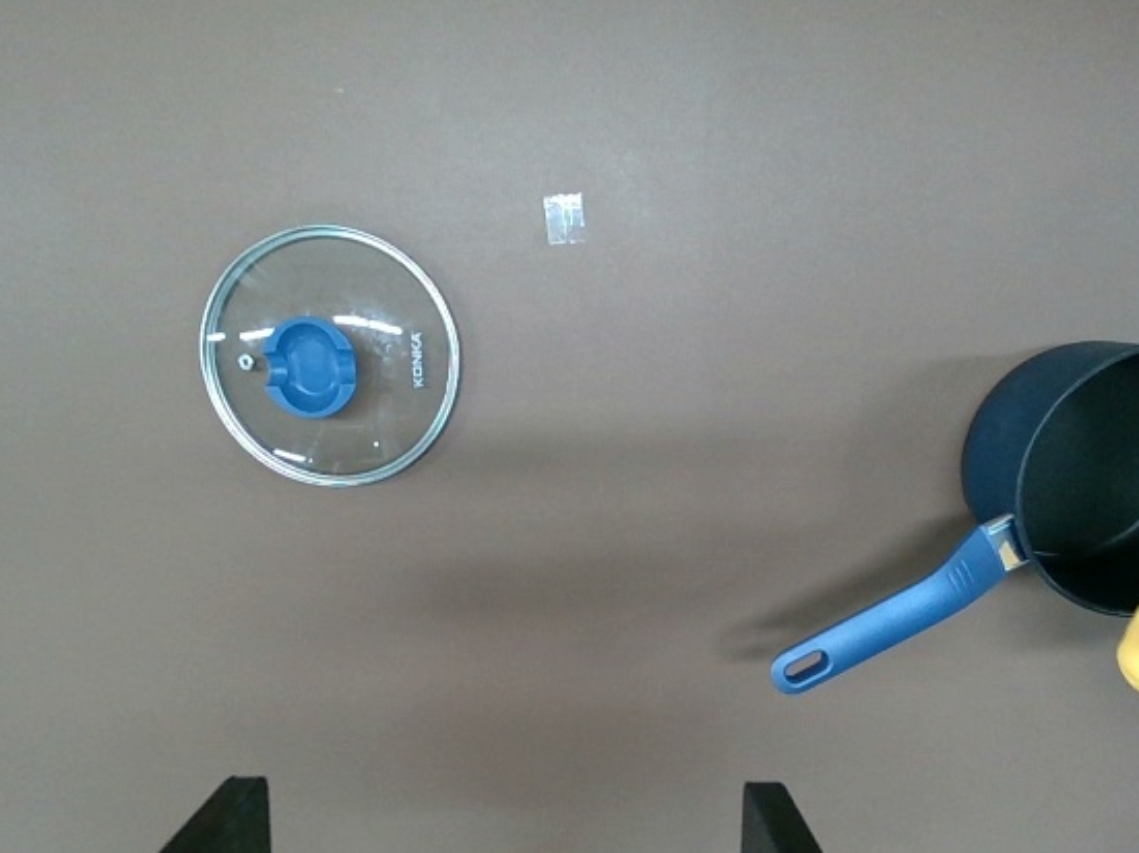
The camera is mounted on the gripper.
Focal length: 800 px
What width must the gripper clear to close on the blue knob?
(1) 0.053 metres
(2) 0.100 metres
(1) 0.053 metres

Estimate how far from the lens the blue knob is.
(1) 0.792 metres
(2) 0.490 metres
(3) 1.280 metres
(4) 2.070 metres
(2) 0.490 metres

